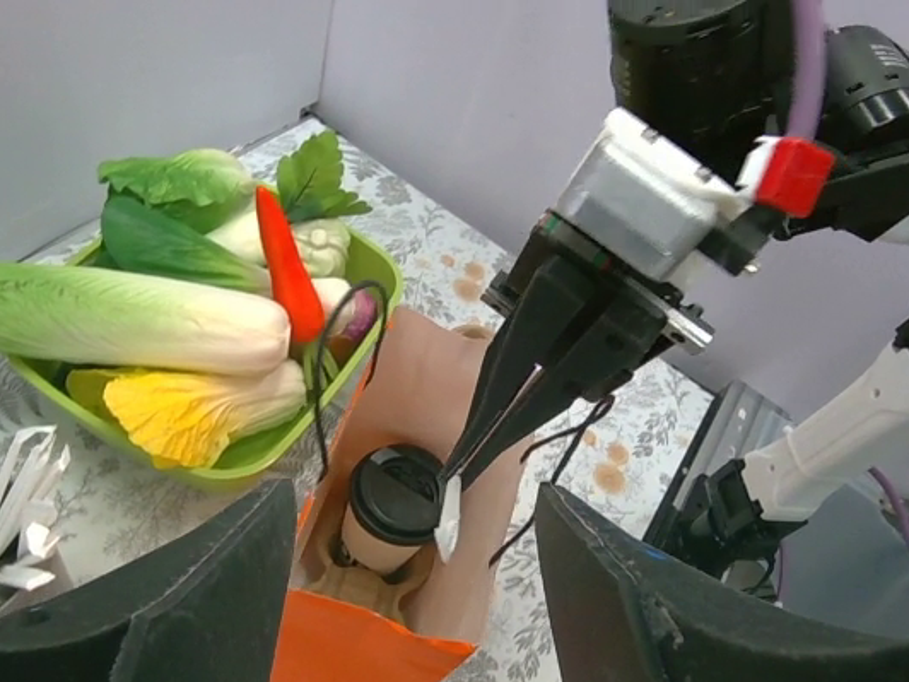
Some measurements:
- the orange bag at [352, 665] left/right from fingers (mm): 39 to the left
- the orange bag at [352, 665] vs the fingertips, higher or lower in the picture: lower
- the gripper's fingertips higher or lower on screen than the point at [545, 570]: higher
